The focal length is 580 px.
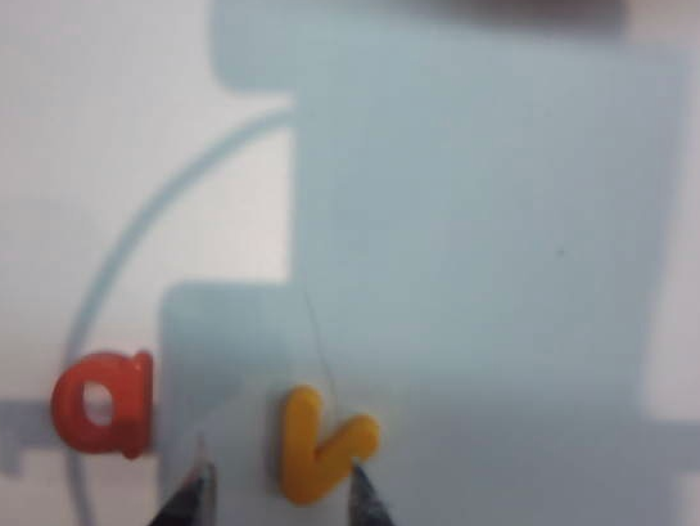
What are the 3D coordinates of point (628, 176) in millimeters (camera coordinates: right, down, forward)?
(59, -18, 125)

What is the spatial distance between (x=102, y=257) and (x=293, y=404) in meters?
0.054

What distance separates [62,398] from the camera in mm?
131

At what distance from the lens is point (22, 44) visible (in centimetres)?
12.4

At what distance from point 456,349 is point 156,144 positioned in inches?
3.17

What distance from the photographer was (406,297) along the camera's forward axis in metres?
0.131

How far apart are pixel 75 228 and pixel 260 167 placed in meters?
0.044

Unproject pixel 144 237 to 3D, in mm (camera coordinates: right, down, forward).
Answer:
(-46, -6, 130)

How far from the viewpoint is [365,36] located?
0.399ft

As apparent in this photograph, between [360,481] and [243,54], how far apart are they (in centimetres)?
8.8

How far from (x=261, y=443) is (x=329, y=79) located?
8.4 cm

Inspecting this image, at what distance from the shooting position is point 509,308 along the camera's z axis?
0.428ft

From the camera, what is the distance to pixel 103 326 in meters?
0.134

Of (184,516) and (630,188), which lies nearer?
(184,516)

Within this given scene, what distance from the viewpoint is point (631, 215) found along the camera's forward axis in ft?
0.414

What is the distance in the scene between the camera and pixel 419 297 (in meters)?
0.131

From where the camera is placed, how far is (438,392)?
0.134 meters

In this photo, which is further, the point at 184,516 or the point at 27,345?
the point at 27,345

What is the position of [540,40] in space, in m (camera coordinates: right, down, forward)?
(0.039, -0.046, 0.121)

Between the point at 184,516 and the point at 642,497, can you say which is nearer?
the point at 184,516

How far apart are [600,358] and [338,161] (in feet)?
0.237
